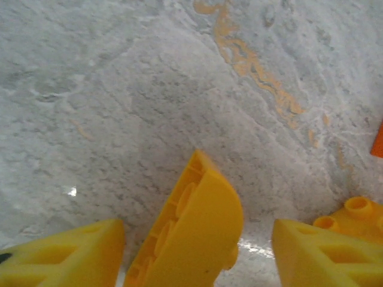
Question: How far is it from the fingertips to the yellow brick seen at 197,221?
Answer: 1.0 inches.

